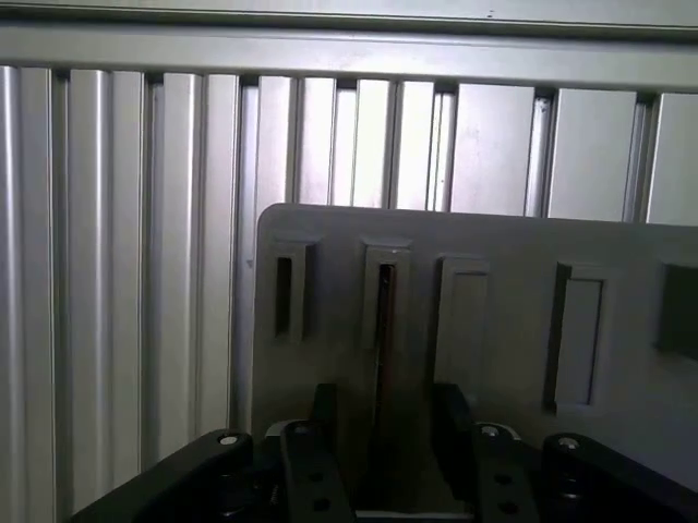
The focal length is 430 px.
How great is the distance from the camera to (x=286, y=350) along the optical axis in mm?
175

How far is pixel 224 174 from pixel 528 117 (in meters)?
0.12

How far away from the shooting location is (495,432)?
110mm

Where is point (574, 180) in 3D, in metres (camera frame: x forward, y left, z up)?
(0.171, -0.090, 0.034)

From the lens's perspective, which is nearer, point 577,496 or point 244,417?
point 577,496

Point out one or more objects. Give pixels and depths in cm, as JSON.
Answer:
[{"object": "memory stick", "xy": [384, 316], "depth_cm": 16.7}]

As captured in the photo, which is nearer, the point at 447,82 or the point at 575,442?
the point at 575,442

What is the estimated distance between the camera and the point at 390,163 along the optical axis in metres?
0.17

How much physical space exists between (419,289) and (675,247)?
100mm

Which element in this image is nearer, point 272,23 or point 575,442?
point 575,442

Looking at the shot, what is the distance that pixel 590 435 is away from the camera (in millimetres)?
173

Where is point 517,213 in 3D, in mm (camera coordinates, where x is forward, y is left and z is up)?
(172, -67, 21)

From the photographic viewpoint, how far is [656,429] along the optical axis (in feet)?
0.56

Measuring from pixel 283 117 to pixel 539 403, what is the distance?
0.509 ft

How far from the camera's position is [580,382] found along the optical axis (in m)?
0.17

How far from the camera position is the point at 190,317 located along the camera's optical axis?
0.18m

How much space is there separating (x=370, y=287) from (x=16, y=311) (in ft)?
0.51

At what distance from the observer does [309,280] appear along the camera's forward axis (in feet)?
0.56
